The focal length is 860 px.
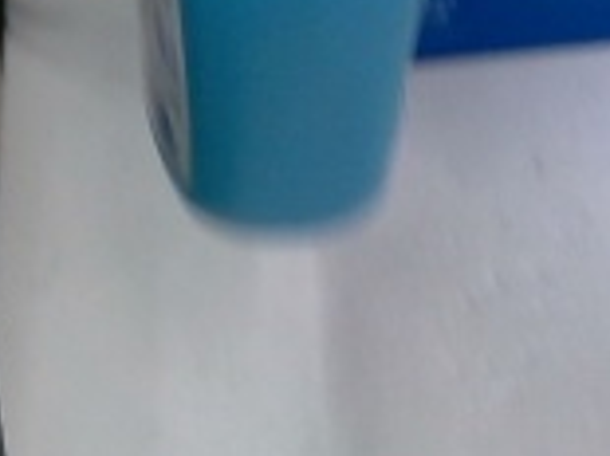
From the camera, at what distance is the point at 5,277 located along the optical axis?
329mm

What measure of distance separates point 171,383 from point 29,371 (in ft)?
0.171

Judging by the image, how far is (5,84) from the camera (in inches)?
15.07

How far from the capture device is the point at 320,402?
0.976 feet

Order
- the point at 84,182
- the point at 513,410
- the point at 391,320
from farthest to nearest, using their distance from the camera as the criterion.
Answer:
the point at 84,182, the point at 391,320, the point at 513,410

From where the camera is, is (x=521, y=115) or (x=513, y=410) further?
(x=521, y=115)

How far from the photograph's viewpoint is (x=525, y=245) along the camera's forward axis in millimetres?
331

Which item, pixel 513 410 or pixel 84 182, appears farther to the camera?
pixel 84 182

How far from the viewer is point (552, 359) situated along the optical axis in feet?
0.999

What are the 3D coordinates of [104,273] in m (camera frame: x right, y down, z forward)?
(-0.077, 0.018, 0.329)

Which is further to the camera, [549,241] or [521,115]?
[521,115]

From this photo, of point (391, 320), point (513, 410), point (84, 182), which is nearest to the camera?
point (513, 410)

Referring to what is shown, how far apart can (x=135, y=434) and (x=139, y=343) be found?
35mm

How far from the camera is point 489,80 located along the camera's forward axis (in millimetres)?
378

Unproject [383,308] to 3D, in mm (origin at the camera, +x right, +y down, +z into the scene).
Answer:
(29, 30, 318)

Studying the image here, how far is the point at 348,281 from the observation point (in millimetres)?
325

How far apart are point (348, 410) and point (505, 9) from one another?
182 millimetres

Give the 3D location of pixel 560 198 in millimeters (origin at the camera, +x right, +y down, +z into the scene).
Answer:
(103, -11, 343)

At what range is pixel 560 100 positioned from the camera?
371 millimetres

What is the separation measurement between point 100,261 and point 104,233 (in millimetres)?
13

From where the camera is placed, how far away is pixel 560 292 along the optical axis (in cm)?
32.0

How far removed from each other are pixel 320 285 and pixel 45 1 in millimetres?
200

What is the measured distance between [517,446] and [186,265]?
139 mm
